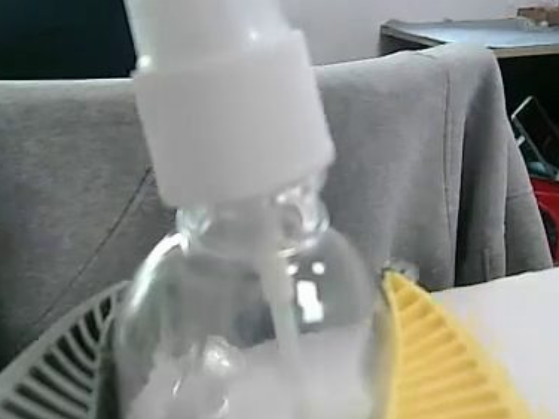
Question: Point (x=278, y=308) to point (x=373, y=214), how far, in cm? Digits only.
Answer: 41.8

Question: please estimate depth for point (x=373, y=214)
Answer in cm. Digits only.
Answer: 53.8

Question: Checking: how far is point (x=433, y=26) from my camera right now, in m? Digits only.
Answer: 2.588

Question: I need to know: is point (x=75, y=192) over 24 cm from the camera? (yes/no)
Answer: yes

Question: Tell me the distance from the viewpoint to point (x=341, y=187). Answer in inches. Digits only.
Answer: 20.5

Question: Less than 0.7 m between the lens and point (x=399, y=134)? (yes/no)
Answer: yes

